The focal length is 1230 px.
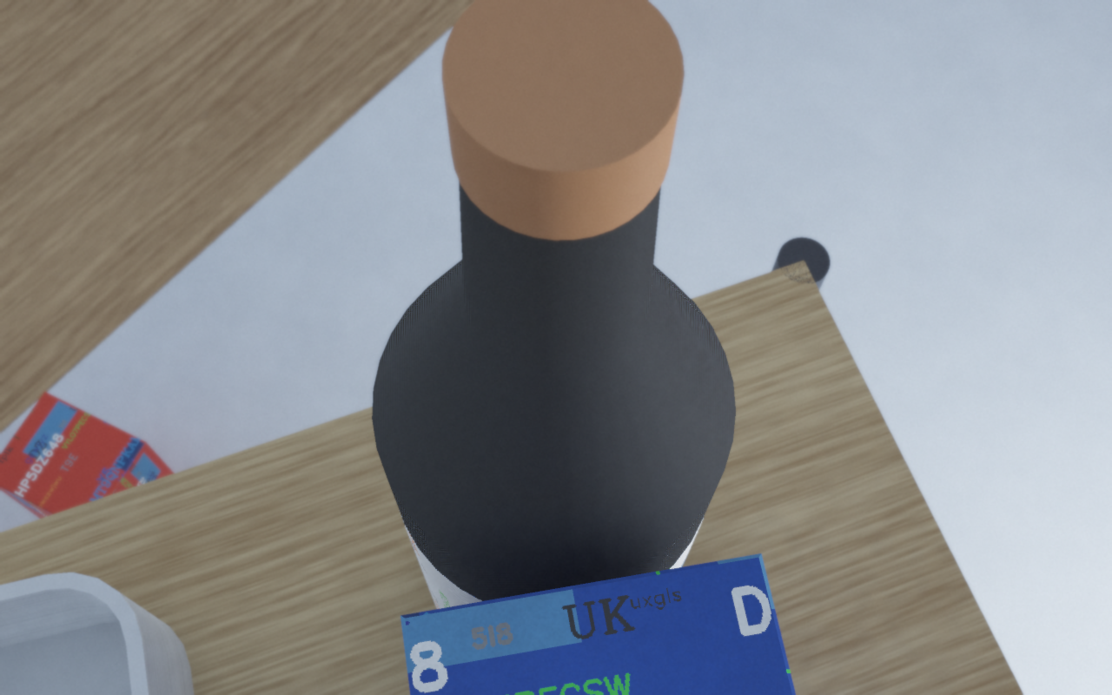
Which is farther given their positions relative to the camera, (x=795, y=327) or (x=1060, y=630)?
(x=1060, y=630)

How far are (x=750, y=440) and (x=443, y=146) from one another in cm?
62.3

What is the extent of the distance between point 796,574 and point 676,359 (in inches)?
9.12

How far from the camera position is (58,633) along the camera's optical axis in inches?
16.45

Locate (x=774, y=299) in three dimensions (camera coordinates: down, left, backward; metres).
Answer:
(-0.019, -0.084, -0.474)

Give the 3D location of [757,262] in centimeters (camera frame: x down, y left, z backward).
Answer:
(-6.7, -16.0, -97.9)

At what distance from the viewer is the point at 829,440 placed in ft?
1.48

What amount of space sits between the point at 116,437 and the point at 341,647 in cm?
41.8

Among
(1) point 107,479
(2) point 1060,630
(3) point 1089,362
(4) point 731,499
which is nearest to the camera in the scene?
(4) point 731,499

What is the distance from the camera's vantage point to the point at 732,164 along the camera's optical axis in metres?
1.01

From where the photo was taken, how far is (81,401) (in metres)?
0.93

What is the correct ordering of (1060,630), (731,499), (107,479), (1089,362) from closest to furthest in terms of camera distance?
1. (731,499)
2. (107,479)
3. (1060,630)
4. (1089,362)

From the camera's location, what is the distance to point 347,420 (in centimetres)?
45.3

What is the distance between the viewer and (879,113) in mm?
1036

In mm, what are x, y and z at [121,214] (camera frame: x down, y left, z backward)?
(-191, 622, -1765)

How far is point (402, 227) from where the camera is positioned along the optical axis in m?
0.99

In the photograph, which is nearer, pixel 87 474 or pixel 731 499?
pixel 731 499

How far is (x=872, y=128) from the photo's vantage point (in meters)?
1.03

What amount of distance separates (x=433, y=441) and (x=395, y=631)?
0.21m

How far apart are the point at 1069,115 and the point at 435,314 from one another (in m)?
0.95

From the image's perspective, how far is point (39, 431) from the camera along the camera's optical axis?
78.2cm

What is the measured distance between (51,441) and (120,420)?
14.1 cm

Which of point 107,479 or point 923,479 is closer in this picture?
point 107,479
